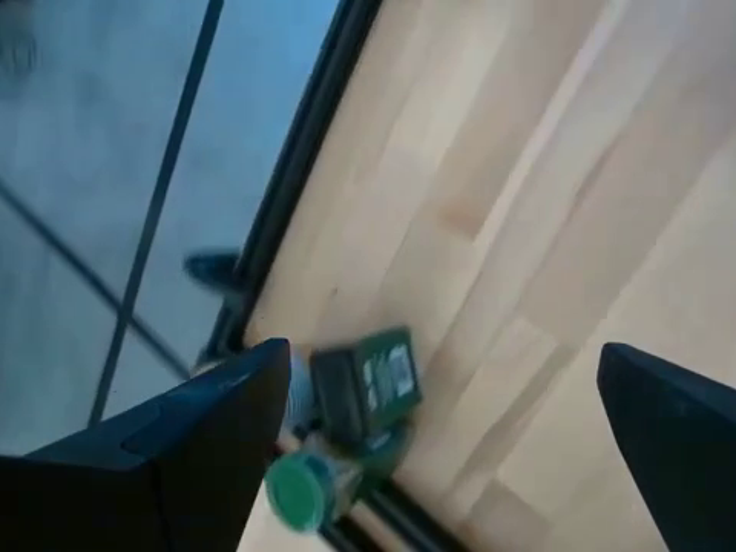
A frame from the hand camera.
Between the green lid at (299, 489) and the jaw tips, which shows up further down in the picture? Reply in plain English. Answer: The green lid at (299, 489) is further down in the picture.
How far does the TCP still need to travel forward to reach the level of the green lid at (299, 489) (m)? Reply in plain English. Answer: Along the tool axis, the green lid at (299, 489) sits beyond the tool tip by 0.135 m.
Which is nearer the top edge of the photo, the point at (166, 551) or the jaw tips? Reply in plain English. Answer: The jaw tips are closer to the top edge than the point at (166, 551).
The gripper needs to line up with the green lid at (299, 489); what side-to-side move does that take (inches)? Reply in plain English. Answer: To be in line with the green lid at (299, 489), the fingertips should slide 2.5 in to the left.
